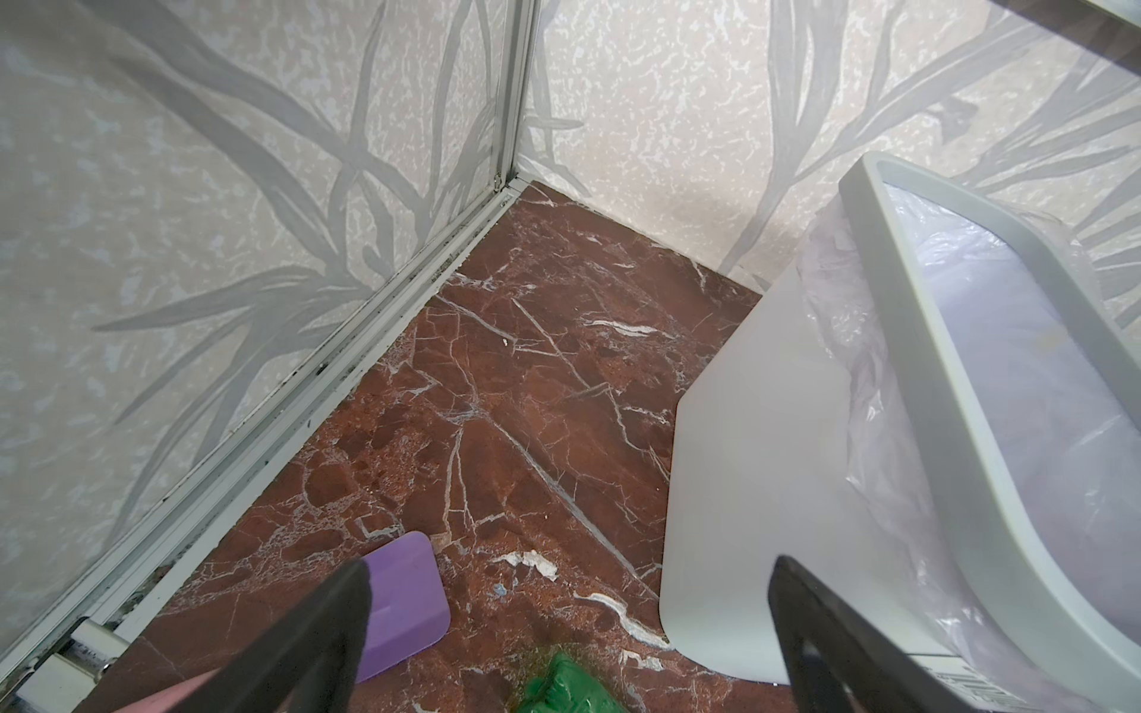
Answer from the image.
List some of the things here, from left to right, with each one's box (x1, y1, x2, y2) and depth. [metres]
1. purple plastic object: [356, 532, 450, 683], 0.284 m
2. white trash bin: [660, 153, 1141, 711], 0.124 m

